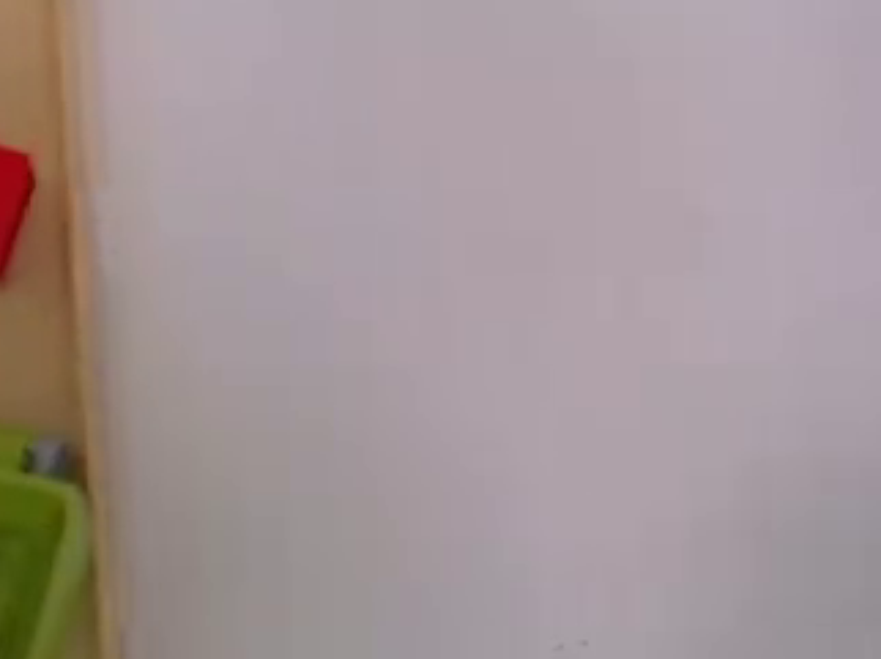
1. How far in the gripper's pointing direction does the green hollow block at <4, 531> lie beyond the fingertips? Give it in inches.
4.6
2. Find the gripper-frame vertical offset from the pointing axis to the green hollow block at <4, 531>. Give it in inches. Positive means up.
-4.2
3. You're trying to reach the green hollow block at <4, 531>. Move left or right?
left
